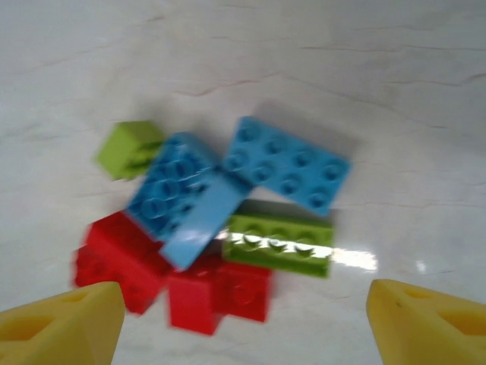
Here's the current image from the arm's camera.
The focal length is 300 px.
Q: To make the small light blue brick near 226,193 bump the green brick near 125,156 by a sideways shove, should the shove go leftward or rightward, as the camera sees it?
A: leftward
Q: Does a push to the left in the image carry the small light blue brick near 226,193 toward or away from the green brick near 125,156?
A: toward
